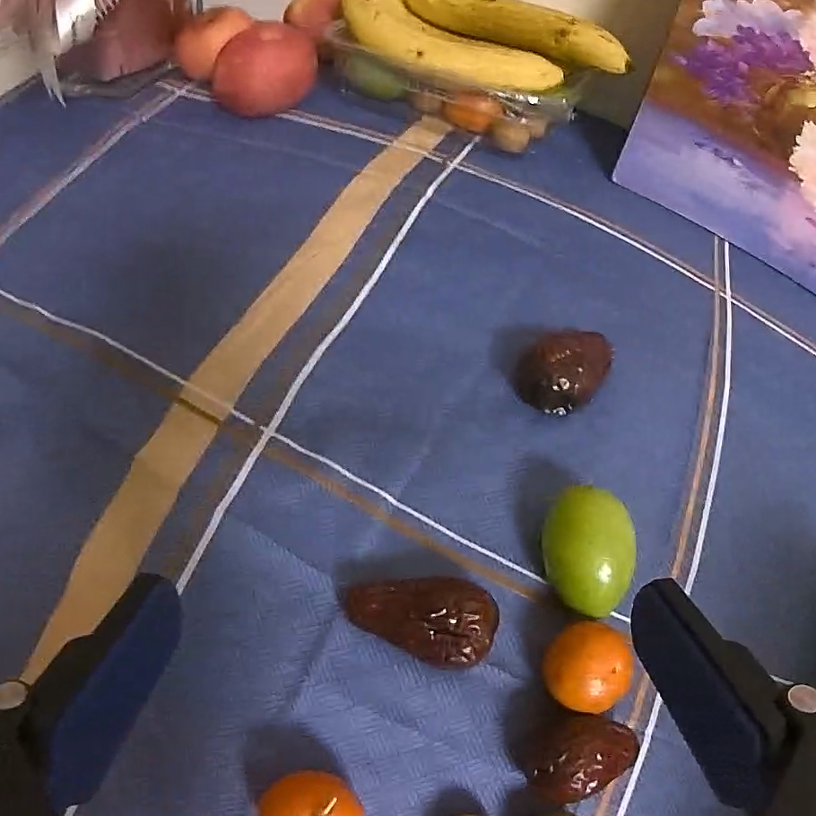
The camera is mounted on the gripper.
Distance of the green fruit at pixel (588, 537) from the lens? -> ~7.5 inches.
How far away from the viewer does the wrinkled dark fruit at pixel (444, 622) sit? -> ~6.9 inches.
